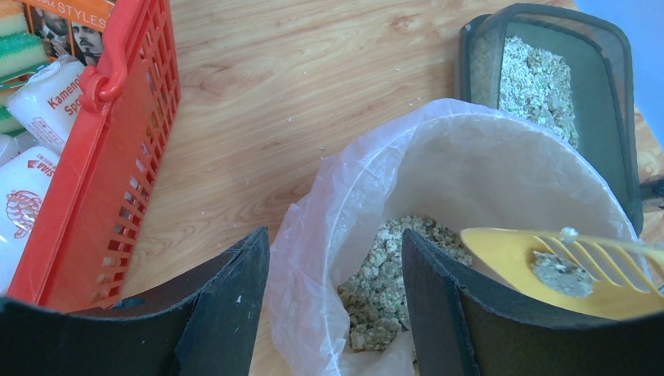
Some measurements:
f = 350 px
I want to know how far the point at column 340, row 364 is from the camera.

7.4 in

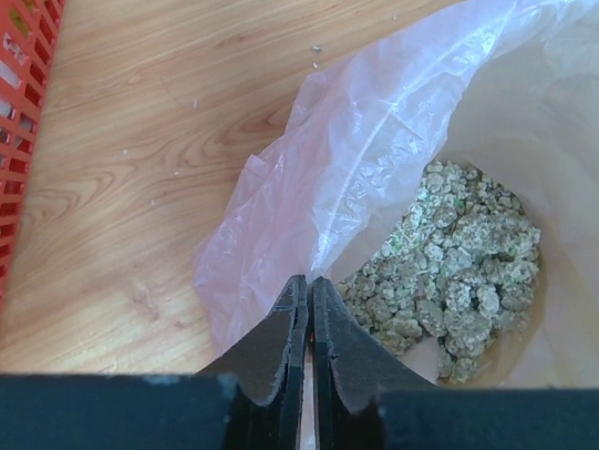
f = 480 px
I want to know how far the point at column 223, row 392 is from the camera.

1.3 in

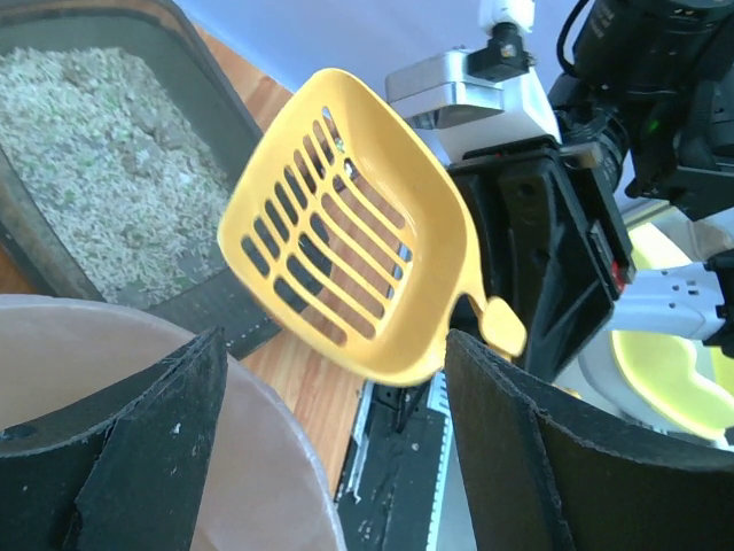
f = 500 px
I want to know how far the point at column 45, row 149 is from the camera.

17.4 in

